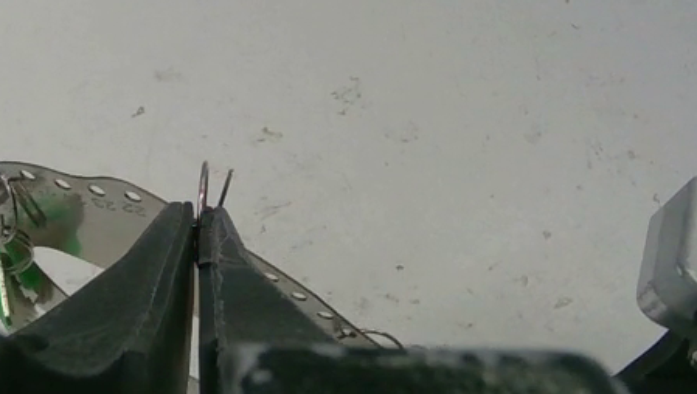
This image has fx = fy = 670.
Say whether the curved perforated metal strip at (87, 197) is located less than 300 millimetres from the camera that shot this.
Yes
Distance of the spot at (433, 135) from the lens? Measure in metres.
~0.477 metres
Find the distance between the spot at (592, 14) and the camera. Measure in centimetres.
~55.2 centimetres
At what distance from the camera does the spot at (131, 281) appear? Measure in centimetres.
~9.4 centimetres
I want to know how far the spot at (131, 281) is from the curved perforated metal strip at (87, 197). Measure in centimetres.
~7.5 centimetres
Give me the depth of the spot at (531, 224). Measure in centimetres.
~44.6 centimetres
